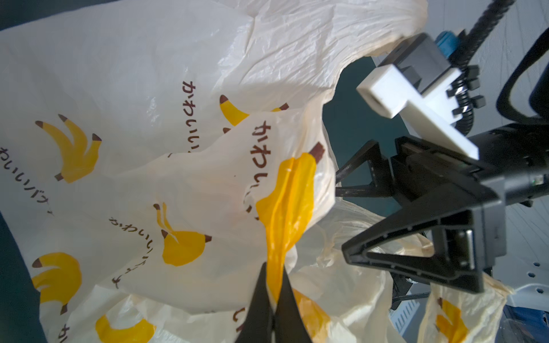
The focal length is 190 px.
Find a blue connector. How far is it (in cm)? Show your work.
Position in the image: (447, 40)
Edges: (438, 35), (454, 50)
Size in the image = √((454 - 438)² + (50 - 35)²) = 22 px
Real size ≈ 1.5 cm
Distance = focal length × real size / size in the image = 190 × 1.5 / 22 = 13.0 cm
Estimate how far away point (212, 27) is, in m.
0.161
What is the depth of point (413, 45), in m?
0.132
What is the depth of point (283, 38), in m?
0.144
